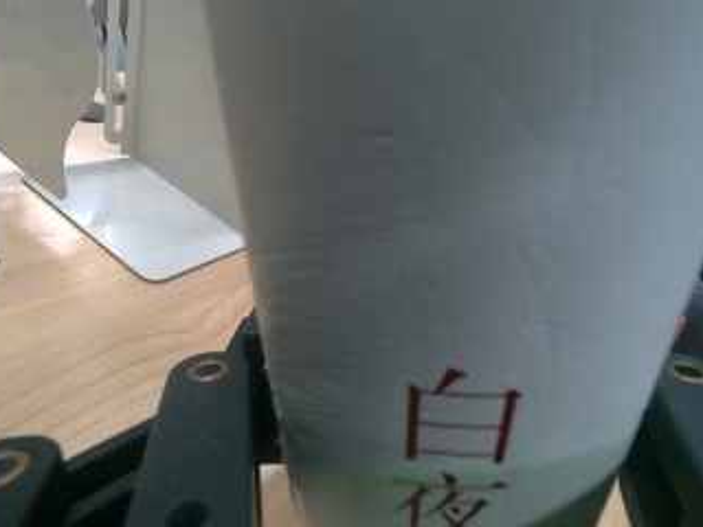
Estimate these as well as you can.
distance camera the spot at pixel (77, 293)
It's about 10.2 inches away.
distance camera the spot at pixel (25, 211)
It's about 11.6 inches away.
distance camera the spot at pixel (405, 363)
It's about 2.3 inches away.
distance camera the spot at pixel (464, 323)
It's about 2.1 inches away.
